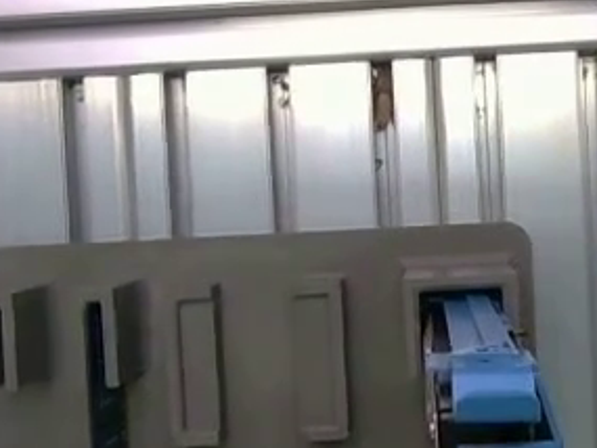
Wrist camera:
Where in the image do you see a grey fixture, and how far from the camera (in cm)? It may not be in the frame, in which case answer "unknown".

(229,281), 32.0 cm

What's the z-distance of point (57,74) from the camera (cm)? Digits only.

33.7

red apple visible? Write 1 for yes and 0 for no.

0

Depth of point (153,243) from the viewer (cm)? Digits only.

32.5

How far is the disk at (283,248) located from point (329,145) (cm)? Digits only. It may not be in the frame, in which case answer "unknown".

unknown

